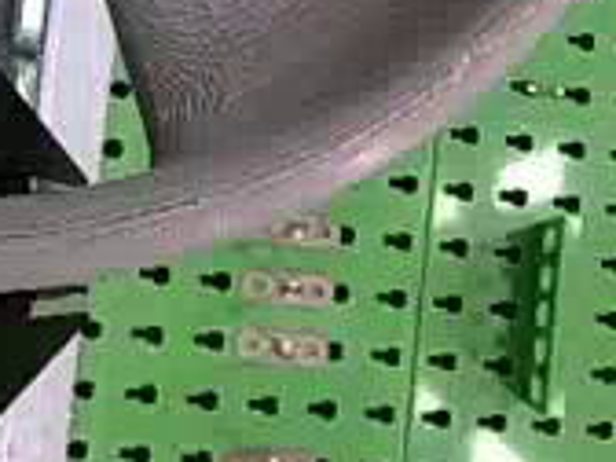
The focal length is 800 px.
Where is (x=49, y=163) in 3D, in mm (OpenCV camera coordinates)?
(-42, -11, 138)

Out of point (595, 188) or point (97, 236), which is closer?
point (97, 236)

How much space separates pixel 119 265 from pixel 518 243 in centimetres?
60.9

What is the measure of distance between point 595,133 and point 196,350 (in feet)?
1.311

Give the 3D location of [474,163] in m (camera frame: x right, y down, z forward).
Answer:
(0.148, -0.060, 0.690)

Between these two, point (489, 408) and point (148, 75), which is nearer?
point (148, 75)

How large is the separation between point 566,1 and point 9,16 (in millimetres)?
478

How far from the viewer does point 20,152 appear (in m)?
0.132

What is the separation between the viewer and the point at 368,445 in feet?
2.216

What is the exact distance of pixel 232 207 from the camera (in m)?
0.116

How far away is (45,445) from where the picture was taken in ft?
2.009

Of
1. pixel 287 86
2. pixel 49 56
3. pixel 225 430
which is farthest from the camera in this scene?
pixel 225 430

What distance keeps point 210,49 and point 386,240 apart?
22.27 inches

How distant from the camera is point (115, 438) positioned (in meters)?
0.671

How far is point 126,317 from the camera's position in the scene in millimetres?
676

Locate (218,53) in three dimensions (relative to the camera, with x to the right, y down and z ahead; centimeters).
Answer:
(-1.4, -3.0, 13.5)

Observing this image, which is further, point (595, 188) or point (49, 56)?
point (595, 188)

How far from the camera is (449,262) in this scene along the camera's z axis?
2.247ft

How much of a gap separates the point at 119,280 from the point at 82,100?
0.152 meters

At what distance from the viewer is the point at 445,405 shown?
67.8 centimetres

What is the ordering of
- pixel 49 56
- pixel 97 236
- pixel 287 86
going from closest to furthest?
pixel 97 236, pixel 287 86, pixel 49 56

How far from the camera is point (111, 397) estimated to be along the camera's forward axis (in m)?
0.672
